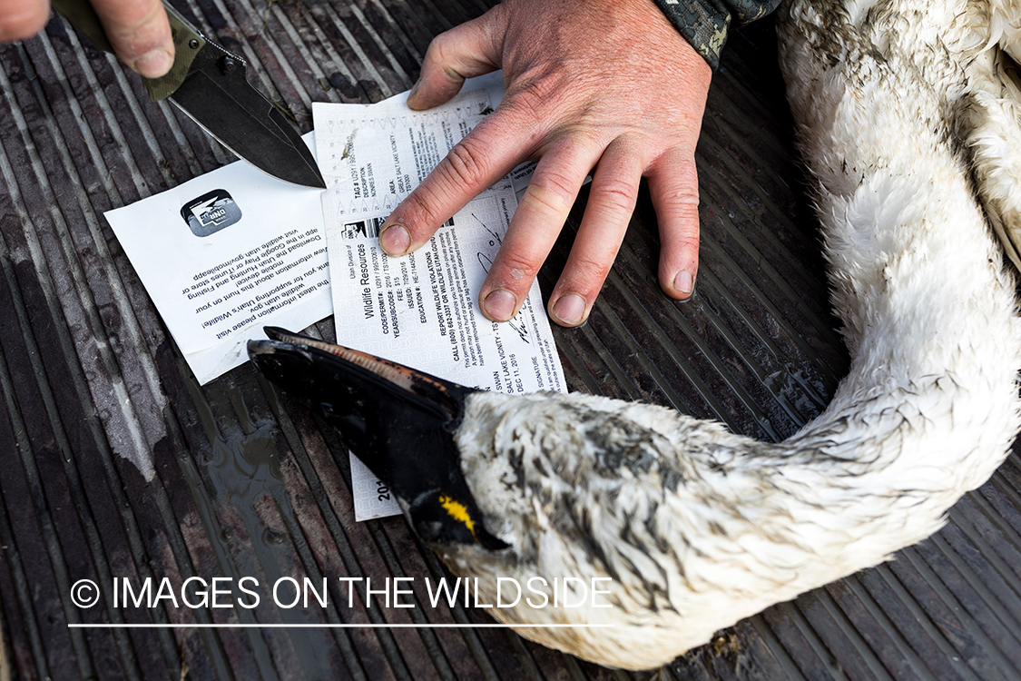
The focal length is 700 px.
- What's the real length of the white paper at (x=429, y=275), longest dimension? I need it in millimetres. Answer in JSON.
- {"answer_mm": 185}
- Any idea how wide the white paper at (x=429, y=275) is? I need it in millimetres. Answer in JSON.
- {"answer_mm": 80}
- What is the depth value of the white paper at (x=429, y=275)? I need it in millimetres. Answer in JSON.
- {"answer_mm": 317}
